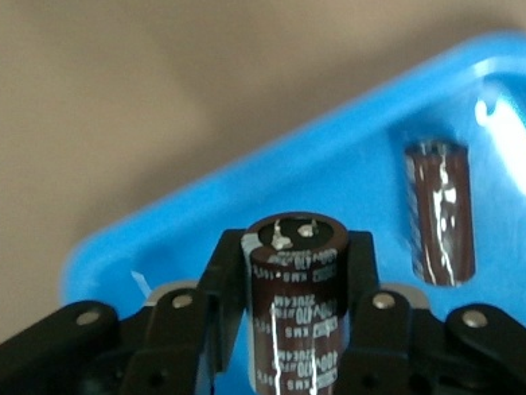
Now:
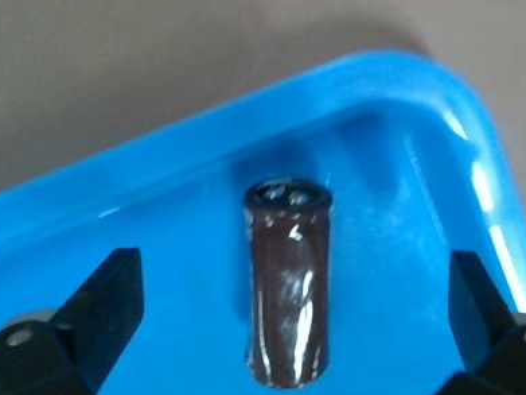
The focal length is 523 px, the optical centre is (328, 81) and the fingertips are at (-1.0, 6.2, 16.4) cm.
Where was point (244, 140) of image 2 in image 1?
[397, 112]
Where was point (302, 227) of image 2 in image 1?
[448, 170]
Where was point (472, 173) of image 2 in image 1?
out of view
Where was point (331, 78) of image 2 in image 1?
[462, 60]
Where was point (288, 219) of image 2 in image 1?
[438, 165]
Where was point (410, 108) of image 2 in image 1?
[521, 76]
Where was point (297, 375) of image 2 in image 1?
[455, 277]
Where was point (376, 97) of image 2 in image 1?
[493, 70]
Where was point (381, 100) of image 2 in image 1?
[498, 72]
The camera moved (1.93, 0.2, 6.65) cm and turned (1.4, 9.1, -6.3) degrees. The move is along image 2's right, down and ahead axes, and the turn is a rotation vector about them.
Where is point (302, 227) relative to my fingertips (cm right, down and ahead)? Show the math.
In image 1: (448, 170)
Lens distortion: small
Without the rotation = (448, 170) rotated by (-1.4, -9.1, 6.3) degrees = (353, 189)
Shift in x = 353 - 302 = 51 px
Pixels from centre = 353 - 328 = 25 px
Depth = (focal length * move right - pixels from centre * move ahead) / shift = (523 * 1.93 - 25 * 6.65) / 51 = (1009.39 - 166.25) / 51 = 843.14 / 51 = 16.5 cm
Right of the camera = (x - centre x) * depth / focal length = (302 - 328) * 16.5 / 523 = -0.8 cm
Down from the camera = (y - centre y) * depth / focal length = (227 - 81) * 16.5 / 523 = 4.6 cm
From the fingertips = (right, down, depth) - fingertips = (-0.8, 4.6, 16.5) - (-1.0, 6.2, 16.4) = (0.2, -1.6, 0.1) cm
If I closed now, would that point be between the fingertips? maybe
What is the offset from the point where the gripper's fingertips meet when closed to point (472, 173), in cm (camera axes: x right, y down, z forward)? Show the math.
In image 1: out of view, so can't triangulate
Depth: about 15.5 cm
Right of the camera = (x - centre x) * depth / focal length = (472 - 328) * 15.5 / 523 = 4.3 cm
Down from the camera = (y - centre y) * depth / focal length = (173 - 81) * 15.5 / 523 = 2.7 cm
From the fingertips = (right, down, depth) - fingertips = (4.3, 2.7, 15.5) - (-1.0, 6.2, 16.4) = (5.3, -3.5, -0.9) cm
If I closed now, would that point be between the fingertips? no
